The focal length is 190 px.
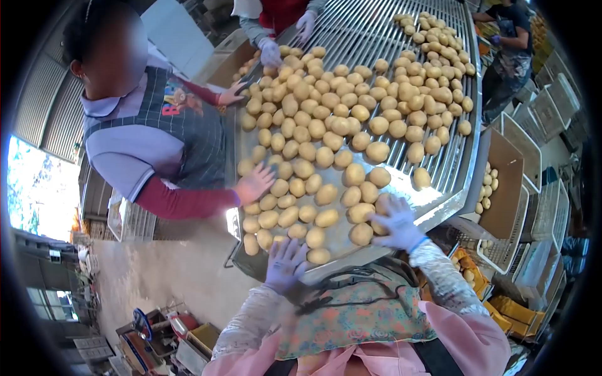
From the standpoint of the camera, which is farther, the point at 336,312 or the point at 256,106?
the point at 256,106

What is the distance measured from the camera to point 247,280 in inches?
52.38

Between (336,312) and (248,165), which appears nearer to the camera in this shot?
(336,312)

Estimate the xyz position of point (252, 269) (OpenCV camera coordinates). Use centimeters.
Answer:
(-20.8, 37.7, 76.1)

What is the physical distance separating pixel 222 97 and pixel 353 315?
2.735 feet

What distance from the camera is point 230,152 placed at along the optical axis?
27.49 inches

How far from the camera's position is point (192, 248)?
1414 mm

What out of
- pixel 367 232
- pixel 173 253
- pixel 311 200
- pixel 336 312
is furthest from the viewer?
pixel 173 253

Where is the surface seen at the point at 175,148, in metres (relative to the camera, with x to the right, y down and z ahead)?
(-0.345, -0.094, 0.445)

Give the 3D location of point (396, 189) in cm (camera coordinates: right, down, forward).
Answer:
(30.8, 2.0, 57.3)

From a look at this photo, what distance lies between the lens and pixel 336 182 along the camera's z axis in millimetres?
618

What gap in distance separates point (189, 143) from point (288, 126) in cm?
34.5

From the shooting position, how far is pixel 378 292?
12.01 inches

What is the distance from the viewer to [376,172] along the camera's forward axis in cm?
56.1

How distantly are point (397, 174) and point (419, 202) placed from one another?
119 mm

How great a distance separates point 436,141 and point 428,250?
35.2 cm

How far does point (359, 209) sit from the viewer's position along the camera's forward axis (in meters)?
0.547

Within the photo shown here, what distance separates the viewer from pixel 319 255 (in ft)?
1.863

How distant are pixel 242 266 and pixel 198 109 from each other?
0.644m

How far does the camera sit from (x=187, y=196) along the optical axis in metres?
0.445

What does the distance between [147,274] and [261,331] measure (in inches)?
86.07

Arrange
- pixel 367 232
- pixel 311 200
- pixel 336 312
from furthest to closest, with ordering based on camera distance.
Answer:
pixel 311 200 → pixel 367 232 → pixel 336 312

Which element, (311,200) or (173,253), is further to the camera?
(173,253)
